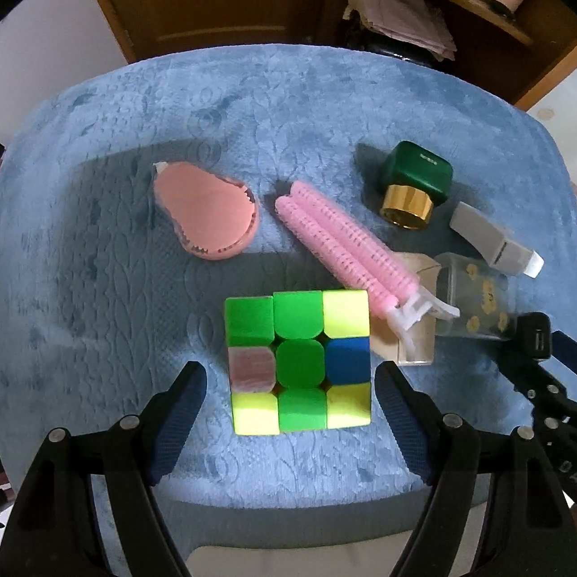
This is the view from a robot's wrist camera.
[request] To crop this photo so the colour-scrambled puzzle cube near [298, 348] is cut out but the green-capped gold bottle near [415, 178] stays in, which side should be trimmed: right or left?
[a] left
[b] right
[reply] [a]
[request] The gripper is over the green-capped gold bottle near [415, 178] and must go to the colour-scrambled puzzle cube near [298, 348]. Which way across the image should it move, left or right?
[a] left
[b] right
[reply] [a]
